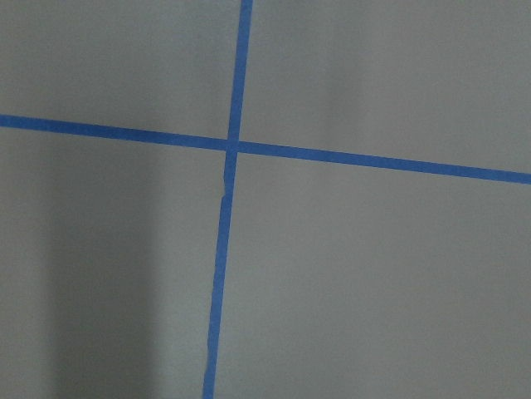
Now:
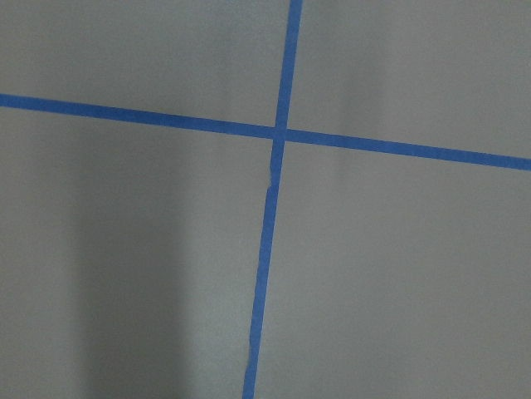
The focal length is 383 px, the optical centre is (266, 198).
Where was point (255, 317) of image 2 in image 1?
[212, 321]
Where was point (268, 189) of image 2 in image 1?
[222, 198]
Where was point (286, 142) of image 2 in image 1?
[239, 153]
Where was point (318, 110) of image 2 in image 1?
[268, 123]
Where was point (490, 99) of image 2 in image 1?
[429, 111]
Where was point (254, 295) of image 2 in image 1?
[211, 300]
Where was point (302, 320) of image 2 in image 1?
[258, 323]
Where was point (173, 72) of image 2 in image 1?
[130, 89]
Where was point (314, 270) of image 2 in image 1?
[268, 274]
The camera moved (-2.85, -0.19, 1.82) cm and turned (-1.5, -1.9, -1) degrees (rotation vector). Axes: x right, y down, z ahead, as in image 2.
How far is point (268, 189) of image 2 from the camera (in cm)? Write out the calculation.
In image 1: (222, 198)
Lens distortion: small
With the camera's turn undone = (222, 198) rotated by (1.5, 1.9, 1) degrees = (235, 187)
Shift in x = 235 - 268 = -33 px
Pixels from centre = 235 - 266 = -31 px
Depth = (focal length × move right - pixels from centre × move ahead) / shift = (383 × (-2.85) - (-31) × 1.82) / (-33) = (-1091.55 - (-56.42)) / (-33) = -1035.13 / (-33) = 31.4 cm
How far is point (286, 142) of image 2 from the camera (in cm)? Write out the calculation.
In image 1: (239, 153)
Lens distortion: small
With the camera's turn undone = (239, 153) rotated by (1.5, 1.9, 1) degrees = (253, 143)
Shift in x = 253 - 286 = -33 px
Pixels from centre = 253 - 266 = -13 px
Depth = (focal length × move right - pixels from centre × move ahead) / shift = (383 × (-2.85) - (-13) × 1.82) / (-33) = (-1091.55 - (-23.66)) / (-33) = -1067.89 / (-33) = 32.4 cm
